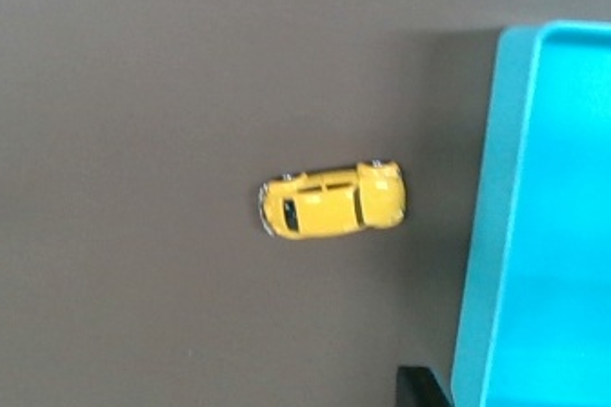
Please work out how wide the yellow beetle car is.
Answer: The yellow beetle car is approximately 1.9in in width.
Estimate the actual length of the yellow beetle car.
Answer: Tip to tip, the yellow beetle car measures about 4.3in.
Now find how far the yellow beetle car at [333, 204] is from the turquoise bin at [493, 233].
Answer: The segment joining the turquoise bin and the yellow beetle car has a length of 4.4in.
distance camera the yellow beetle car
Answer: Looking through the camera, the yellow beetle car is about 20.0in away.
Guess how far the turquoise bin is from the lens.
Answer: The distance between the lens and the turquoise bin is 18.4in.
